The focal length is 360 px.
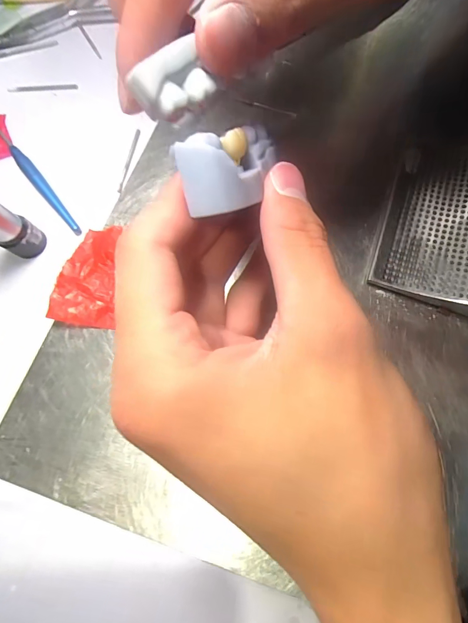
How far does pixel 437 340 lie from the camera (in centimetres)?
18.3

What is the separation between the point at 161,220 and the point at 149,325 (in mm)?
35

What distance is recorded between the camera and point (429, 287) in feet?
0.584

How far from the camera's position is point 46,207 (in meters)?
0.216

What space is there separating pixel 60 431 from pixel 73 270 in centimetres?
8.2

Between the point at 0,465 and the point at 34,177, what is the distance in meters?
0.154

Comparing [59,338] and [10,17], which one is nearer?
[59,338]

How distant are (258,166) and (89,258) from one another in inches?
4.80

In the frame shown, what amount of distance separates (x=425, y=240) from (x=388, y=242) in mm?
20

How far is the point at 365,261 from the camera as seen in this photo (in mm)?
195

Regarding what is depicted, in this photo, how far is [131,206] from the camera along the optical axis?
21.3cm

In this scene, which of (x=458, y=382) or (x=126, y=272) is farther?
(x=458, y=382)

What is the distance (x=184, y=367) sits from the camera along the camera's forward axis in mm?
93

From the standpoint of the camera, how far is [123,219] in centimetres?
21.2

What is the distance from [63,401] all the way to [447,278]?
0.205m

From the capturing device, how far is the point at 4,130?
23.3 centimetres

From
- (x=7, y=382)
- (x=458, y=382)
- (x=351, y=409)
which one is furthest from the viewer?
(x=7, y=382)

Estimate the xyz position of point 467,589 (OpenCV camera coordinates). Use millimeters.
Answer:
(106, 123, 161)

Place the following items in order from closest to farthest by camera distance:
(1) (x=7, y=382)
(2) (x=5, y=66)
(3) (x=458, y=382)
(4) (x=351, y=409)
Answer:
(4) (x=351, y=409) < (3) (x=458, y=382) < (1) (x=7, y=382) < (2) (x=5, y=66)

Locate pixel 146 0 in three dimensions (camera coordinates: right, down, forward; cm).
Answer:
(-2.4, -8.7, 9.8)

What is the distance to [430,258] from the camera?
18.2 centimetres

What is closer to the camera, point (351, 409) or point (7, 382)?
point (351, 409)

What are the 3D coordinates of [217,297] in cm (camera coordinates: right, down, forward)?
(-0.5, -0.7, 14.6)
